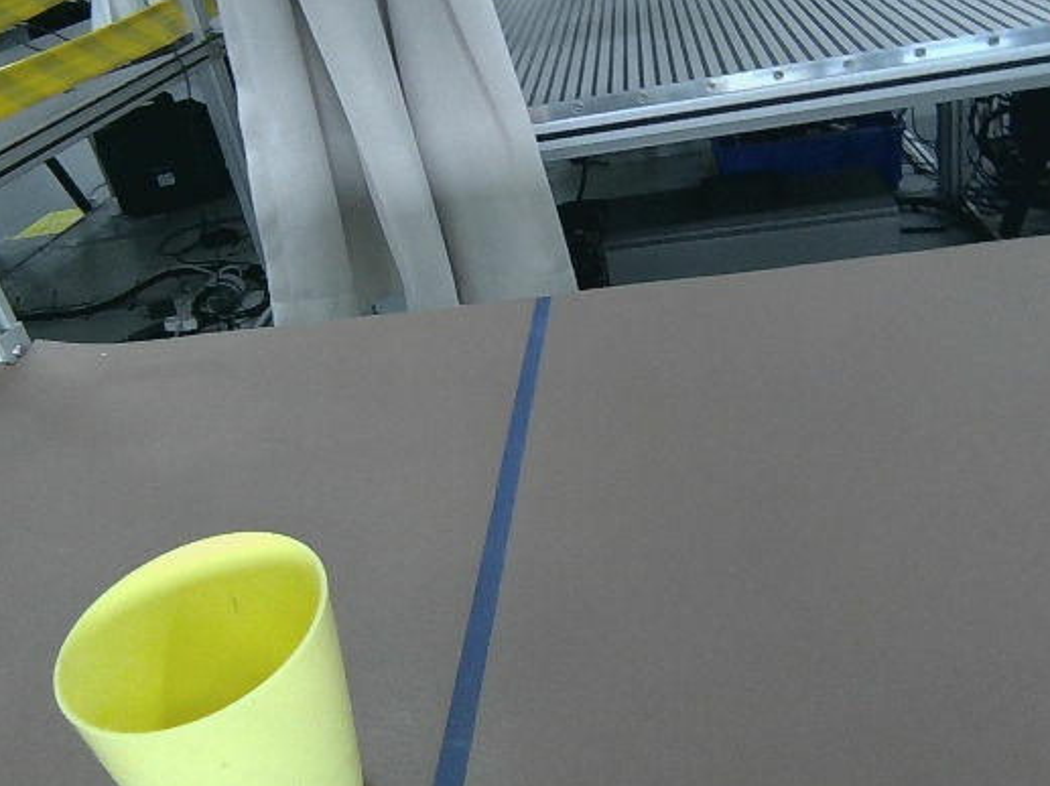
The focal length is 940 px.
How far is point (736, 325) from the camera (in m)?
0.54
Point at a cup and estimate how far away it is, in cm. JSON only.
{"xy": [200, 679], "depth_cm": 30.6}
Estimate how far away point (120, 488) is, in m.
0.50
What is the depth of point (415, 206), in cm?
110.0
